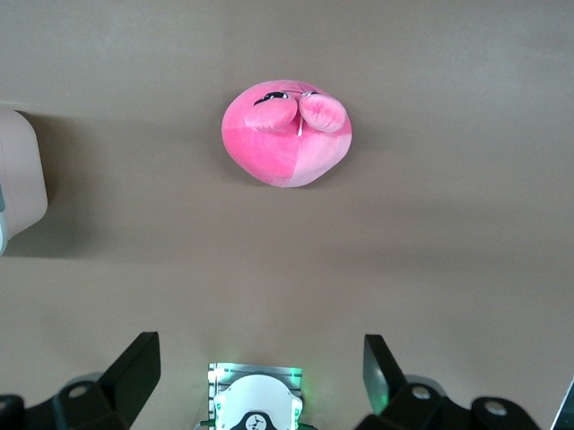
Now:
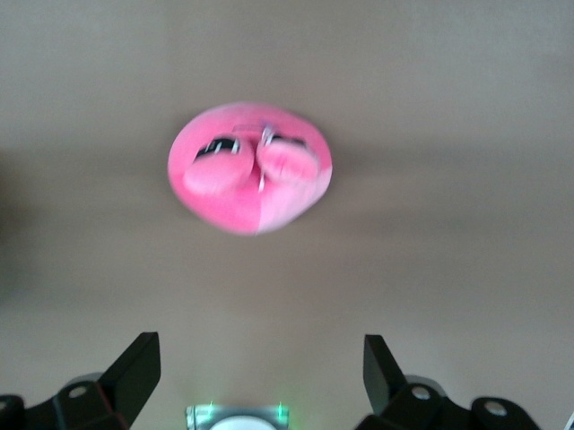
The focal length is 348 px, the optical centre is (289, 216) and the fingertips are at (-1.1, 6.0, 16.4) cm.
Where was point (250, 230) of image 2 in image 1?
[286, 176]
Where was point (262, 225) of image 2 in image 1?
[297, 170]
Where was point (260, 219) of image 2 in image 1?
[296, 163]
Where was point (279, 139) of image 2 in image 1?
[316, 94]
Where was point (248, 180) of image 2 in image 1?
[290, 127]
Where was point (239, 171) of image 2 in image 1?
[288, 112]
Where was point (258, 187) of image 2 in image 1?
[297, 134]
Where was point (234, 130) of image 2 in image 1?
[281, 90]
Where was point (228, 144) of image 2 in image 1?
[279, 95]
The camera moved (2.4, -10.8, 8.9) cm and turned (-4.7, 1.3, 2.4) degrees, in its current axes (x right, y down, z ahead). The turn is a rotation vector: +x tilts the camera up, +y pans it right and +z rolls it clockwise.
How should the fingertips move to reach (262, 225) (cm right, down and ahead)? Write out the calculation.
Match in image 1: (297, 170)
Lens distortion: small
With the camera's turn undone = (297, 170) rotated by (4.7, -1.3, -2.4) degrees = (287, 140)
Parallax in y = 140 - 225 = -85 px
Pixels from centre = 140 - 216 = -76 px
Depth = (focal length * move down - pixels from centre * move ahead) / parallax = (348 * (-10.8) - (-76) * 8.9) / (-85) = (-3758.4 - (-676.4)) / (-85) = -3082 / (-85) = 36.3 cm
Right of the camera = (x - centre x) * depth / focal length = (262 - 289) * 36.3 / 348 = -2.8 cm
Down from the camera = (y - centre y) * depth / focal length = (225 - 216) * 36.3 / 348 = 0.9 cm
Offset = (right, down, depth) - fingertips = (-2.8, 0.9, 36.3) - (-1.1, 6.0, 16.4) = (-1.7, -5.1, 19.9) cm
Would closing now pinch that exact spot? no
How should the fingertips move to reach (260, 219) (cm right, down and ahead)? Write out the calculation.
Match in image 1: (296, 163)
Lens distortion: small
With the camera's turn undone = (296, 163) rotated by (4.7, -1.3, -2.4) degrees = (285, 133)
Parallax in y = 133 - 219 = -86 px
Pixels from centre = 133 - 216 = -83 px
Depth = (focal length * move down - pixels from centre * move ahead) / parallax = (348 * (-10.8) - (-83) * 8.9) / (-86) = (-3758.4 - (-738.7)) / (-86) = -3019.7 / (-86) = 35.1 cm
Right of the camera = (x - centre x) * depth / focal length = (260 - 289) * 35.1 / 348 = -2.9 cm
Down from the camera = (y - centre y) * depth / focal length = (219 - 216) * 35.1 / 348 = 0.3 cm
Offset = (right, down, depth) - fingertips = (-2.9, 0.3, 35.1) - (-1.1, 6.0, 16.4) = (-1.8, -5.7, 18.7) cm
Would closing now pinch that exact spot? no
